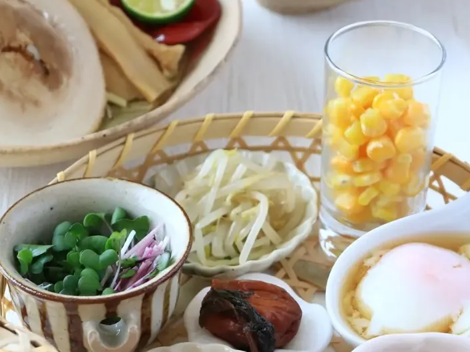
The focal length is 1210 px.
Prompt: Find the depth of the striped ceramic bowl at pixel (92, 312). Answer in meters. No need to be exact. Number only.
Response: 0.45

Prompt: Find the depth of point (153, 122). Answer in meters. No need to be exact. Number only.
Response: 0.57

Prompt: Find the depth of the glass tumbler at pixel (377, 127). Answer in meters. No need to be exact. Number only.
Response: 0.49

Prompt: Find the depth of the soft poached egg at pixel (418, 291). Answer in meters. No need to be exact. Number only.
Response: 0.47

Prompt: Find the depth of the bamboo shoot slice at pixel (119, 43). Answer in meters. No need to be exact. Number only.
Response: 0.62

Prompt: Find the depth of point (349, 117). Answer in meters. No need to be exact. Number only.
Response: 0.50

